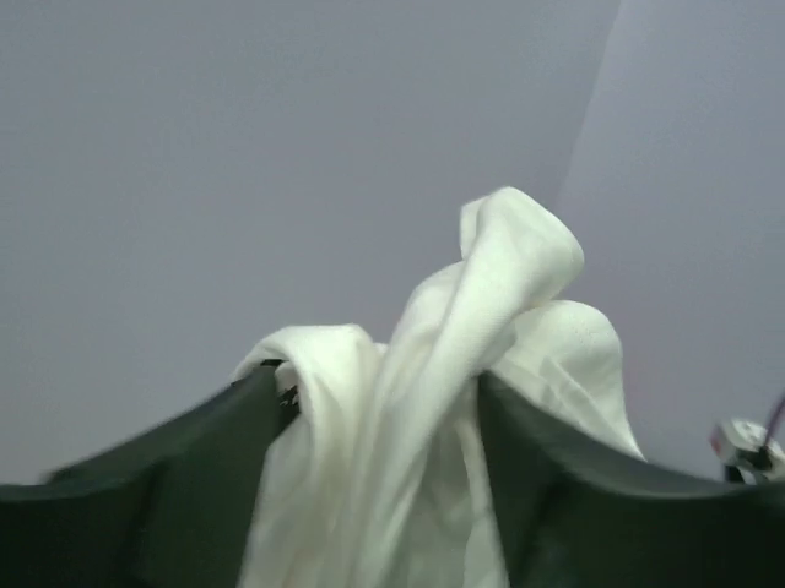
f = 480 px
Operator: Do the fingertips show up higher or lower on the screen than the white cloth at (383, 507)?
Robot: higher
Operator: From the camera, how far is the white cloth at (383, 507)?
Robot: 120 millimeters
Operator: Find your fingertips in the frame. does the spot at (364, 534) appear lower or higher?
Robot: lower
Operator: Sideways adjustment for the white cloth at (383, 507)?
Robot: right by 4 millimeters
